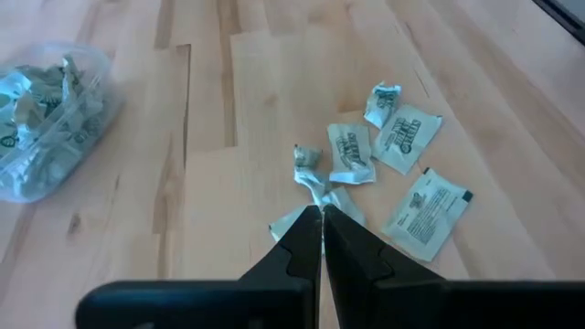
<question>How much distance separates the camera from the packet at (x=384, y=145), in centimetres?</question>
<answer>22.5</answer>
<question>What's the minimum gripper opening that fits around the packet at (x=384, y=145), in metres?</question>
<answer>0.035</answer>
